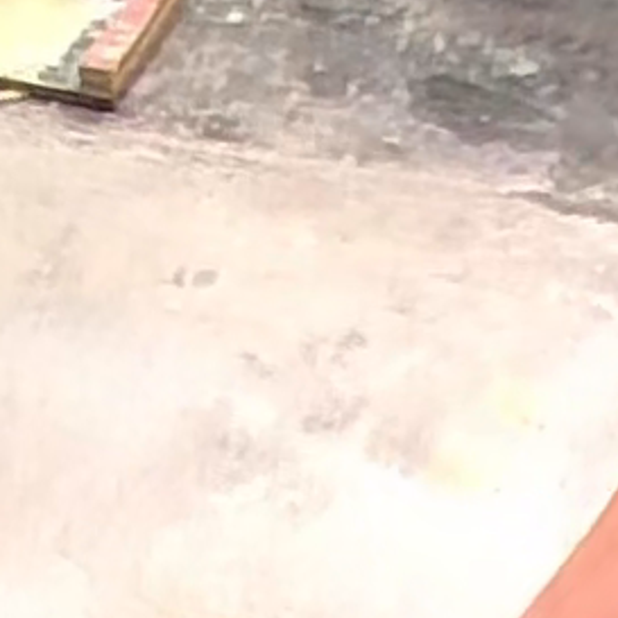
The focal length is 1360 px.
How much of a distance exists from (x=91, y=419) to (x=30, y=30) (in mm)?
684

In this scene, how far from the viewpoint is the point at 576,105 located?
4.405ft

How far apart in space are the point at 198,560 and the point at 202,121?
0.629 meters

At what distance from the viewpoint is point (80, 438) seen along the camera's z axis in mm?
854

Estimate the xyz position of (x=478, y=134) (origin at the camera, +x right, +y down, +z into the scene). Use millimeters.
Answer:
(156, -160, 1290)

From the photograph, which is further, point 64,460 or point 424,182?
point 424,182

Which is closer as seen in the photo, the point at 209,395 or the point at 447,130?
the point at 209,395

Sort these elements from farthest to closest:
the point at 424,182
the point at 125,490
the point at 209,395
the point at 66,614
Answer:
the point at 424,182
the point at 209,395
the point at 125,490
the point at 66,614

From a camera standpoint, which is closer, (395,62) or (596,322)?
(596,322)

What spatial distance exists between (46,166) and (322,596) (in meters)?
0.613

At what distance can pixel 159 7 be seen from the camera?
55.24 inches

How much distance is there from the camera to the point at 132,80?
1.335 meters

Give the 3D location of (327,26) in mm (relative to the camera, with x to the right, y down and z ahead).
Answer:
(17, -293, 1440)

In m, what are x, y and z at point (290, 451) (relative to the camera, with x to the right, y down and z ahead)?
(-0.011, 0.089, 0.842)

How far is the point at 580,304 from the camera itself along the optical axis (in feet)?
3.404

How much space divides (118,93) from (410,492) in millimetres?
648

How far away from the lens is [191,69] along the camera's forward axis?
4.506 feet

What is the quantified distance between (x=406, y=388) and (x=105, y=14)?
0.697m

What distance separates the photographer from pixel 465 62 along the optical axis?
54.67 inches

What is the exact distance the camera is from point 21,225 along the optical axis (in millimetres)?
1120

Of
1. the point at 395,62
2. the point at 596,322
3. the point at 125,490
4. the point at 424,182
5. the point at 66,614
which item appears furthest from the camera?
the point at 395,62

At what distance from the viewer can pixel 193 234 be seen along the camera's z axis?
1.082m

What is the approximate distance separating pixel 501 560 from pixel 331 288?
0.289 meters
